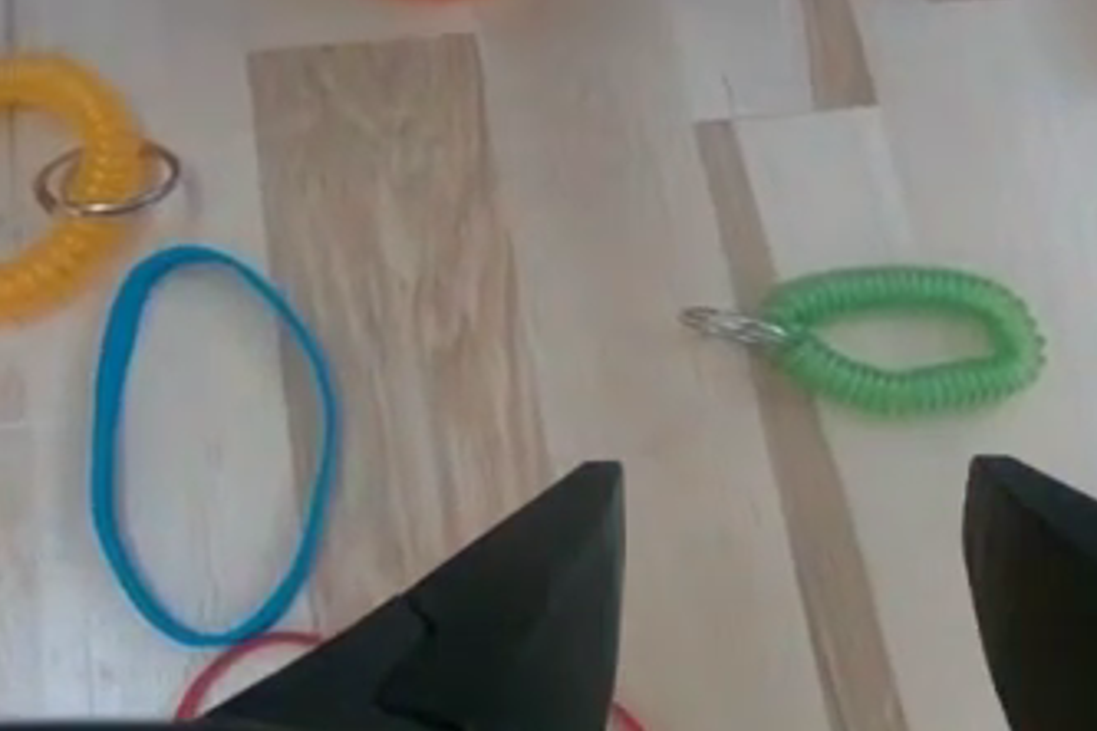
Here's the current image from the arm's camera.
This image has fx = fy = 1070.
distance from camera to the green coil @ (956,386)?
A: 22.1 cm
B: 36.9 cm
A
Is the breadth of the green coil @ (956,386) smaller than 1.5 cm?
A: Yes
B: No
B
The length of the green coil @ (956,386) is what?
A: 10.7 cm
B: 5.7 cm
B
